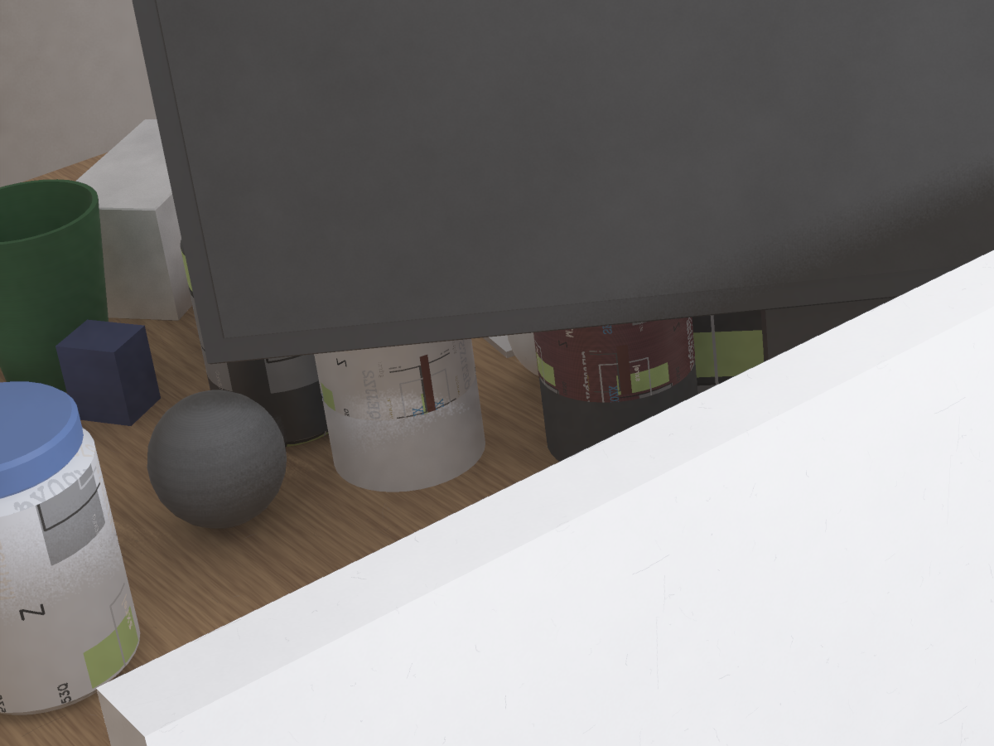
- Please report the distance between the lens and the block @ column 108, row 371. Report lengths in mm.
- Approximately 1059 mm.
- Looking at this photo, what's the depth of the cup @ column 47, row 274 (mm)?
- That's 1072 mm.
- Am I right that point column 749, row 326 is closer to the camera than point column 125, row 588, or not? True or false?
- false
